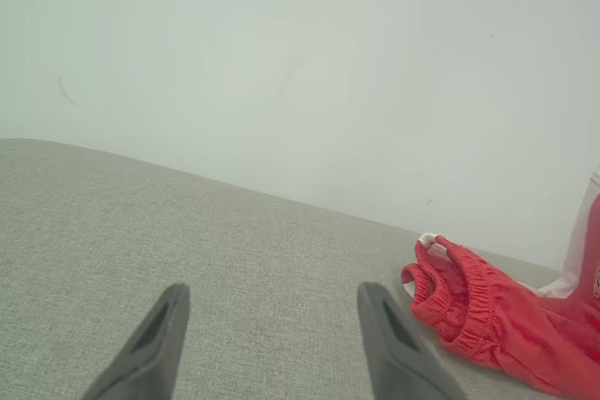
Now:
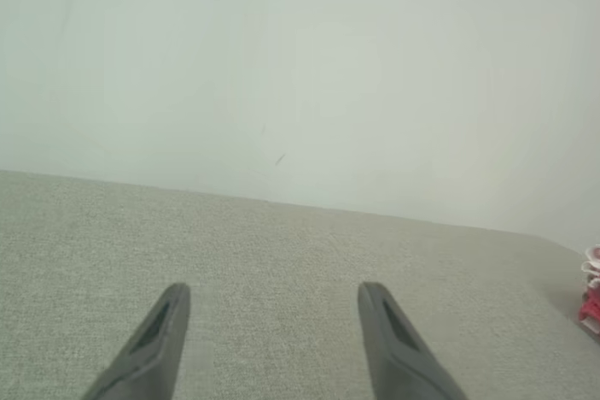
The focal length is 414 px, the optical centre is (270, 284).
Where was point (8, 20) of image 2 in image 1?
[246, 74]
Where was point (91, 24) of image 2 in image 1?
[304, 80]
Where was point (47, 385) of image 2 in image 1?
[288, 321]
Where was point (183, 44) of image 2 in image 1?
[372, 99]
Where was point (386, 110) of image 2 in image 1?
[544, 166]
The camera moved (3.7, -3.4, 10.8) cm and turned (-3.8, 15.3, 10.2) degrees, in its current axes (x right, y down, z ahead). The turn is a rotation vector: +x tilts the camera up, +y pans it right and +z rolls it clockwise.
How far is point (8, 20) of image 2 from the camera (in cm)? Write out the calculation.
In image 1: (246, 74)
Lens distortion: too large to triangulate
Depth ~ 42.0 cm
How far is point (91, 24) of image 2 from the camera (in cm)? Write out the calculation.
In image 1: (304, 80)
Lens distortion: too large to triangulate
Depth ~ 44.5 cm
